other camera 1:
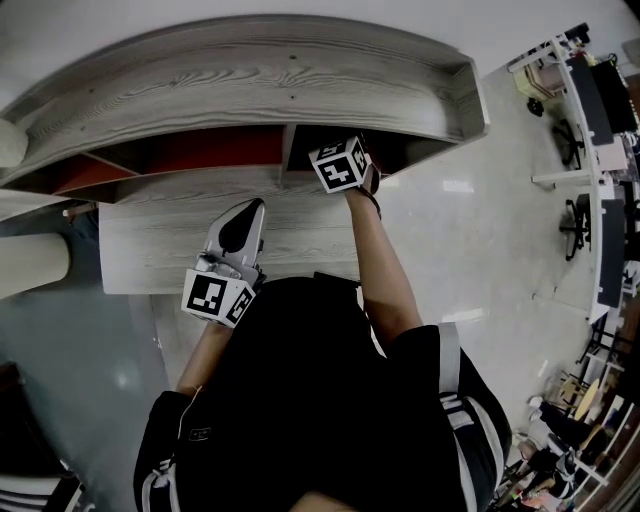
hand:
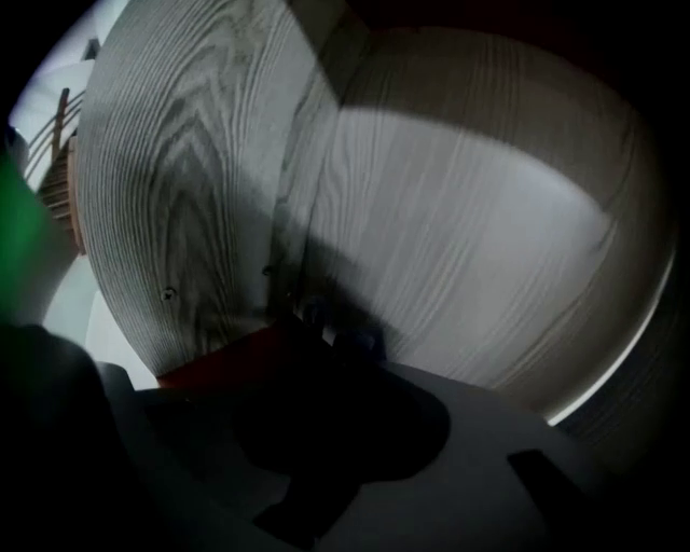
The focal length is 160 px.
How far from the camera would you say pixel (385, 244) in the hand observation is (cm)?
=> 9.9 cm
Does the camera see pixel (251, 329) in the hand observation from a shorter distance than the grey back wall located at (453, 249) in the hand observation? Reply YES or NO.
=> NO
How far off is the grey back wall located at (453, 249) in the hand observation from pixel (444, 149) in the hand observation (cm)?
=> 5.3 cm
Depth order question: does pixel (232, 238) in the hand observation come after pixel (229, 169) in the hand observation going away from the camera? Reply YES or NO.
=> YES
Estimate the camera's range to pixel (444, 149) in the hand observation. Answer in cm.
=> 6.4 cm
